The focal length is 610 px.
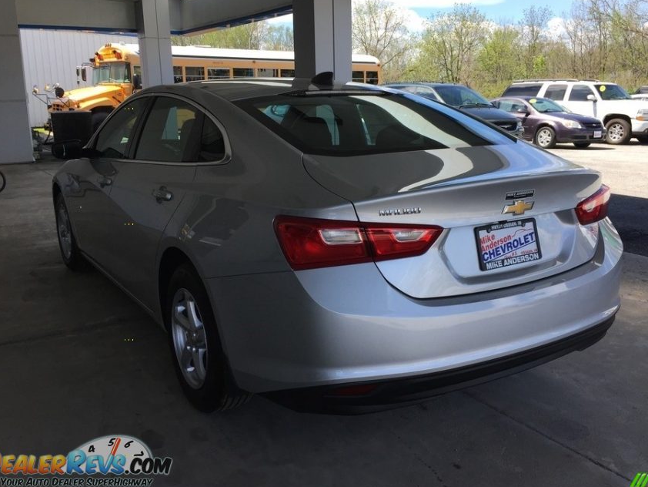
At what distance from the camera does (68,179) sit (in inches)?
191

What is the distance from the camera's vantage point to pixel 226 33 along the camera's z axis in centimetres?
5329

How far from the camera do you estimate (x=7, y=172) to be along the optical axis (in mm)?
12672

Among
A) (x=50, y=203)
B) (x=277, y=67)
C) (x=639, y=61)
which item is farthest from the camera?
(x=639, y=61)

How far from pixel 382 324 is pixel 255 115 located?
1.27 metres

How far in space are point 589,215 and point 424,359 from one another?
105 centimetres

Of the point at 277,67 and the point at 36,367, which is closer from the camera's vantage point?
the point at 36,367

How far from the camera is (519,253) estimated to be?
2400 millimetres

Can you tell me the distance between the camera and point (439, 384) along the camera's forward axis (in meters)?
2.26

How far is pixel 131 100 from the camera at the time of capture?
13.7 ft

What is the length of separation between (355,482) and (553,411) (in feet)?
3.58

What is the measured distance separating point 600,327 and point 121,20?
17358mm

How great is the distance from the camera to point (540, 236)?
2.46 meters

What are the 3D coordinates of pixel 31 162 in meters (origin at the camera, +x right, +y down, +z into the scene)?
(-6.76, -1.86, 14.35)

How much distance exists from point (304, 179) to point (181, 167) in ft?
3.23

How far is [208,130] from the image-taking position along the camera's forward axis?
9.97 feet

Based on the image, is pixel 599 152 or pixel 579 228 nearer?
pixel 579 228

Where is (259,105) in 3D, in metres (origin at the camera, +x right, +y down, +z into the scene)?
(-0.32, -0.68, 3.04)

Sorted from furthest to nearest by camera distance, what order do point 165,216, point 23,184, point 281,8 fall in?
point 281,8 → point 23,184 → point 165,216

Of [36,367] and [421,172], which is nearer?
[421,172]

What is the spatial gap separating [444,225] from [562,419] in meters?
1.29

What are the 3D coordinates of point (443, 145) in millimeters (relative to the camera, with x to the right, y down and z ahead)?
(561, -460, 2856)

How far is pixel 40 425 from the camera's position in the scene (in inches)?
114
